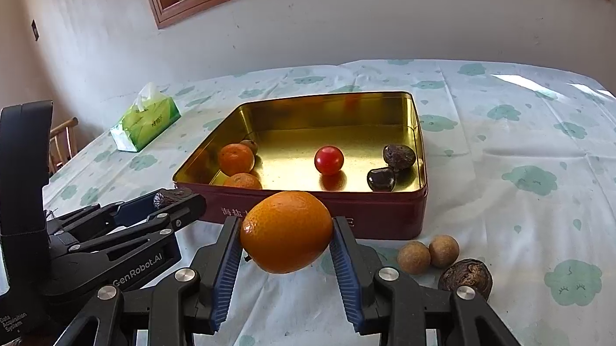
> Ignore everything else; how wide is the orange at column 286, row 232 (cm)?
3.7
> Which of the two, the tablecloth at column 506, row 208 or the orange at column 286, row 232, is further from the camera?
tablecloth
